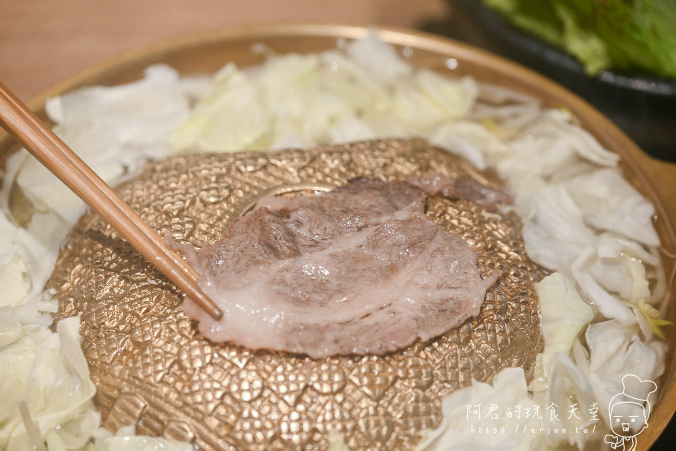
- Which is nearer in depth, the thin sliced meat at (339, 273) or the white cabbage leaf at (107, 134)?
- The thin sliced meat.
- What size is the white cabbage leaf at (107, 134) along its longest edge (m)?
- 0.09 metres.
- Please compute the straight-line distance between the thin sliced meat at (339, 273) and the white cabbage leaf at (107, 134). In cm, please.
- 15 centimetres.
